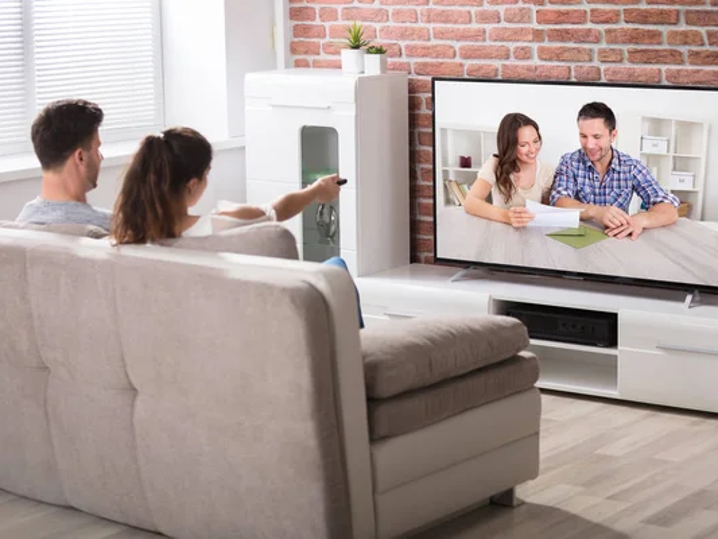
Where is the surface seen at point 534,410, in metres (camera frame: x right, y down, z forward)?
(0.48, 0.38, 3.68)

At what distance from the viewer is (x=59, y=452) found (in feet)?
12.0

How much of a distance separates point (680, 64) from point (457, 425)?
2176 millimetres

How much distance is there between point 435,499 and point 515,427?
1.13 feet

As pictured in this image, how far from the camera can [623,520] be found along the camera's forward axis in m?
3.59

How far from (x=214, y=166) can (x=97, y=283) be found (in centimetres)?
273

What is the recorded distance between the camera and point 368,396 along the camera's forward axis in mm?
3246

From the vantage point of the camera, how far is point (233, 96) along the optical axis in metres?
6.18

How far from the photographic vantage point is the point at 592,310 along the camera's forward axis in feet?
16.6

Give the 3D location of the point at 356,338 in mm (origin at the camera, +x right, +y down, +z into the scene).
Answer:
(-6, 162, 3146)

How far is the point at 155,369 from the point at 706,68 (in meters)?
2.59

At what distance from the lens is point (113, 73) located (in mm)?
6011

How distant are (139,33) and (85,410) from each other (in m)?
2.96

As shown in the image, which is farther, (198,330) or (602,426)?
(602,426)

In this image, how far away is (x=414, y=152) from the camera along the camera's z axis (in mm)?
5777

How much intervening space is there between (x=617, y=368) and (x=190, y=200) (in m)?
2.16

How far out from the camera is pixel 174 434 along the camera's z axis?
3.36 metres

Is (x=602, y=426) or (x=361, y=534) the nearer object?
(x=361, y=534)

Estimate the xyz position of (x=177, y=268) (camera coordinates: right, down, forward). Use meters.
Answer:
(-0.44, 0.00, 3.25)

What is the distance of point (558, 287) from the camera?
17.1 feet

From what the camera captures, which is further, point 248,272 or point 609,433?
point 609,433

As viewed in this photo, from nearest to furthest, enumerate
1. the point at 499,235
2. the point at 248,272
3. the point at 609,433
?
the point at 248,272, the point at 609,433, the point at 499,235

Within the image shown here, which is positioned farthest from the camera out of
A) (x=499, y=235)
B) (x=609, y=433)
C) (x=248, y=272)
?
(x=499, y=235)
